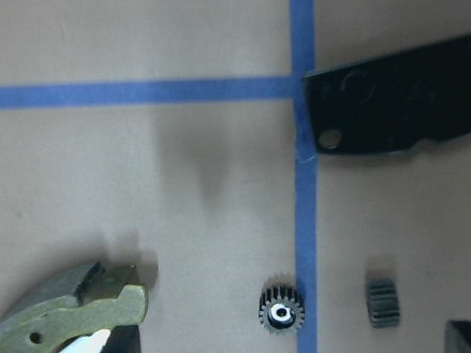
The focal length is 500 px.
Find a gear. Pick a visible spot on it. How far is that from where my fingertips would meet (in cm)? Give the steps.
Where the fingertips would meet: pixel (289, 332), depth: about 16.0 cm
Gear: pixel (282, 310), depth: about 23.5 cm
Forward = object depth - fingertip depth = 23.5 - 16.0 = 7.5 cm
Right of the fingertips: about 0.3 cm
Down from the fingertips: about 1.6 cm
Total distance = sqrt(forward^2 + right^2 + down^2) = sqrt(7.5^2 + 0.3^2 + 1.6^2) = 7.7 cm
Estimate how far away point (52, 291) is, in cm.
21.5
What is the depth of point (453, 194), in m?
0.223
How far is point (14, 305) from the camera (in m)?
0.231
